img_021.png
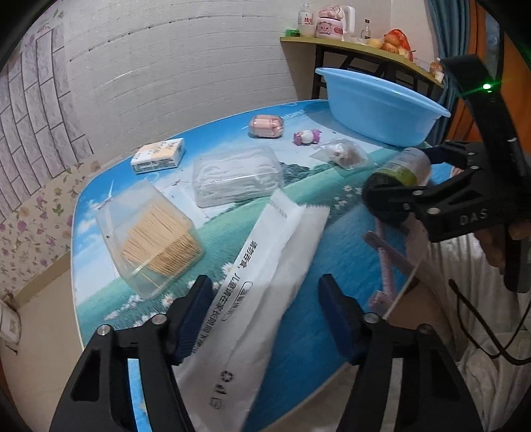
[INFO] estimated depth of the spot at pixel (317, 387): 8.3 cm
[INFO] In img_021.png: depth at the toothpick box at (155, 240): 13.7 cm
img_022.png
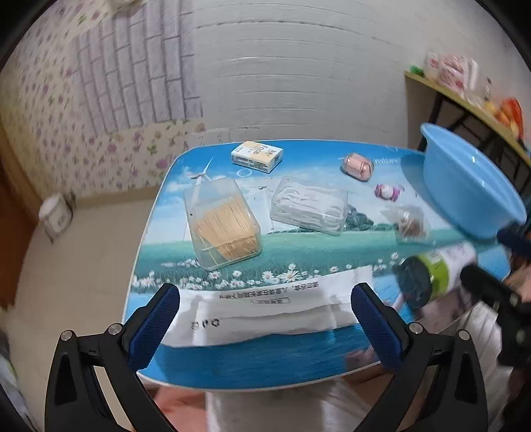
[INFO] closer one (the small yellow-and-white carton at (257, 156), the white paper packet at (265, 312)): the white paper packet
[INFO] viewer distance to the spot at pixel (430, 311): 13.8 cm
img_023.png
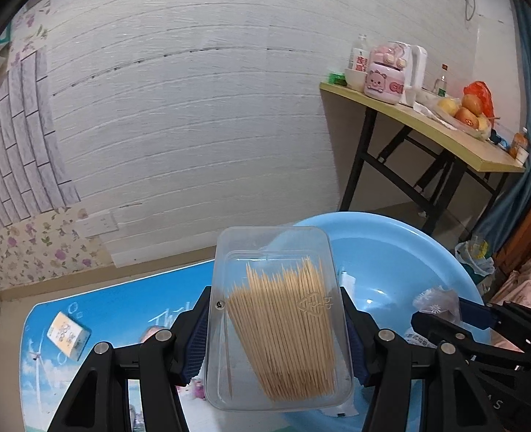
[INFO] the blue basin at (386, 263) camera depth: 25.8 cm
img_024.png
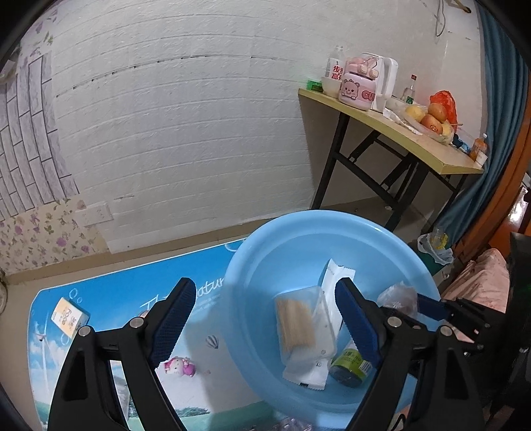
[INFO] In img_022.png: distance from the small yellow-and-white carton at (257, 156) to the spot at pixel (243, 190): 5.6 cm
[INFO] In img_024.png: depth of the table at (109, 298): 22.4 cm
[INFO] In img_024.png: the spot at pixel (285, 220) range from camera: 24.7 cm
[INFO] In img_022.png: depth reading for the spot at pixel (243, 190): 25.5 cm
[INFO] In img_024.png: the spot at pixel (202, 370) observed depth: 18.4 cm
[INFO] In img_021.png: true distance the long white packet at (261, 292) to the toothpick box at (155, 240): 8.7 cm
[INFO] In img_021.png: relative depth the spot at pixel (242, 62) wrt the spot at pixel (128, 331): 59.7 cm
